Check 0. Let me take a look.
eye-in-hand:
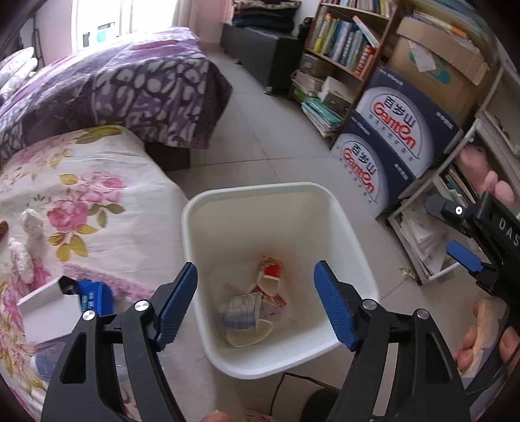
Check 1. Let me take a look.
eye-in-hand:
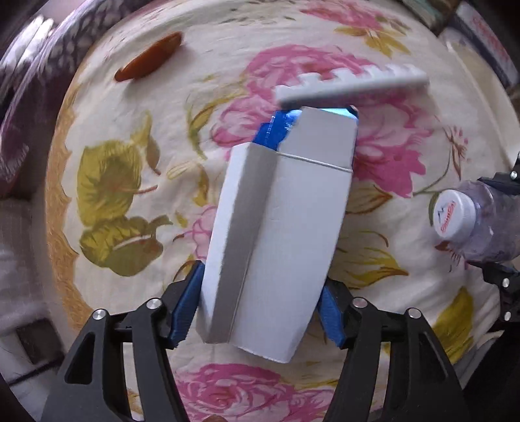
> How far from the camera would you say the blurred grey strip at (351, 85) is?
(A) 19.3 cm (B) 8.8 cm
B
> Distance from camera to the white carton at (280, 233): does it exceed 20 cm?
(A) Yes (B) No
B
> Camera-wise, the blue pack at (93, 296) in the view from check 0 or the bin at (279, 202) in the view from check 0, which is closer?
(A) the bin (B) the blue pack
B
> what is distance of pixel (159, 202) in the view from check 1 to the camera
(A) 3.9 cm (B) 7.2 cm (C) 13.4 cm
C
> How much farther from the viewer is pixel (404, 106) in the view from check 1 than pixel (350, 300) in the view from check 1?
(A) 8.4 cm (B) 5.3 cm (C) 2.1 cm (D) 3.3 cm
D
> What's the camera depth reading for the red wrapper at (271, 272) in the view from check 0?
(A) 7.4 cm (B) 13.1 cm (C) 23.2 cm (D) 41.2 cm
D
